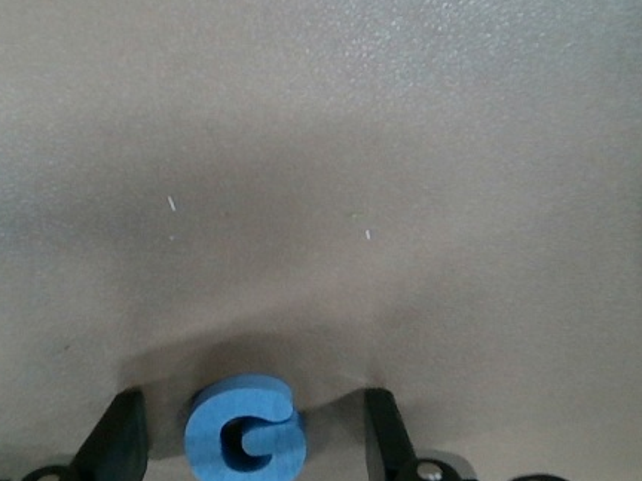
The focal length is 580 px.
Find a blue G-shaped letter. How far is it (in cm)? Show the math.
Position in the image: (245, 438)
Edges: (186, 447), (302, 426)
Size in pixels = sqrt((302 - 186)**2 + (447 - 426)**2) = 118 px
Actual size ~ 3.0 cm
Depth = focal length * actual size / size in pixels = 580 * 3.0 / 118 = 14.7 cm
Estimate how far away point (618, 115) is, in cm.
13.9
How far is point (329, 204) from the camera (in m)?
0.143
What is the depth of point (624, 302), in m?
0.147
